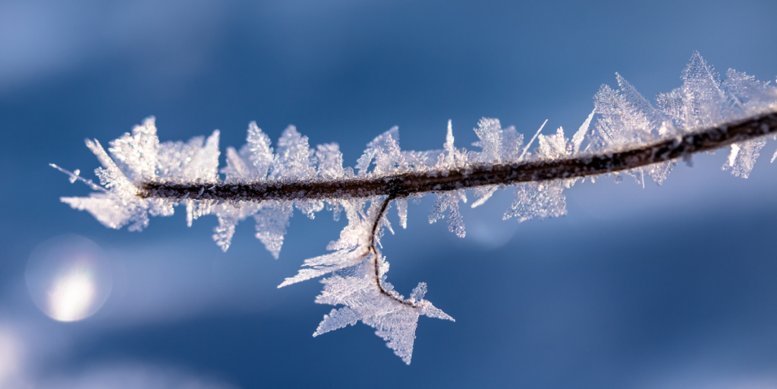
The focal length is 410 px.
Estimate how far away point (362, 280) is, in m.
0.045
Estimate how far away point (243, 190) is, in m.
0.040
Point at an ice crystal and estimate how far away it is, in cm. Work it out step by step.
Location: (375, 305)
Edge pixels: (322, 283), (453, 320)
Size in pixels = √((453 − 322)² + (320 − 283)²) = 136 px
Real size ≈ 1.5 cm
Distance = focal length × real size ÷ size in pixels = 410 × 1.5 ÷ 136 = 4.5 cm
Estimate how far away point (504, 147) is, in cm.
4.1
